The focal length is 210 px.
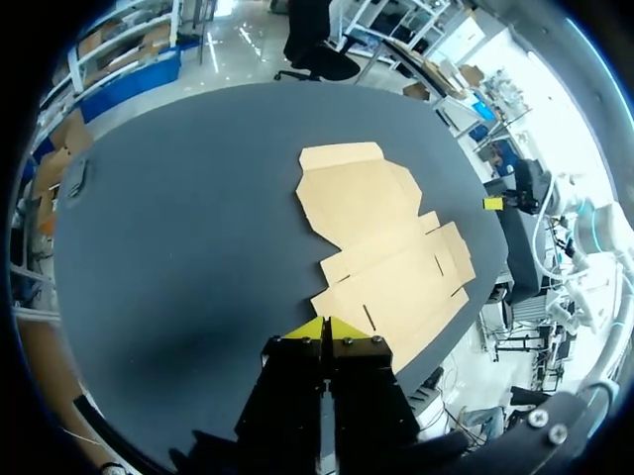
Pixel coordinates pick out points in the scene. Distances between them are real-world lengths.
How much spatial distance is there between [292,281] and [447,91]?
4.732 feet

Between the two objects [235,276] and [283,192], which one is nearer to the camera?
[235,276]

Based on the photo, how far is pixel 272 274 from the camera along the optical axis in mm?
261

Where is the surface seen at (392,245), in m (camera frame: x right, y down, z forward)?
(0.114, 0.002, 0.343)

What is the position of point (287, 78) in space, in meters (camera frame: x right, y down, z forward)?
(-0.348, -1.511, 1.422)

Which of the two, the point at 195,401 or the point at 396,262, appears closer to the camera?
the point at 195,401

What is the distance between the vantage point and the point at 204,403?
0.575 feet

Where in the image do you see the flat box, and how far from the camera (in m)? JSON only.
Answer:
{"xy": [381, 238], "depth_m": 0.339}

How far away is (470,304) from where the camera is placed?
0.389 m

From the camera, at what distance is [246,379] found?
0.684ft

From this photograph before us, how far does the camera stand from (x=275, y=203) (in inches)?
11.39

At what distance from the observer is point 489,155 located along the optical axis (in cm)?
249.8

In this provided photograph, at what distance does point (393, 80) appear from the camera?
225.4cm

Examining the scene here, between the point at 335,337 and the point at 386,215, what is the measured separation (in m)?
0.305

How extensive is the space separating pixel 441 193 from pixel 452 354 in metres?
1.493

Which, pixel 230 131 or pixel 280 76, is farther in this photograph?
pixel 280 76

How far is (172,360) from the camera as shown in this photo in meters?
0.179

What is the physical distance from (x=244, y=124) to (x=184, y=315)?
322 mm
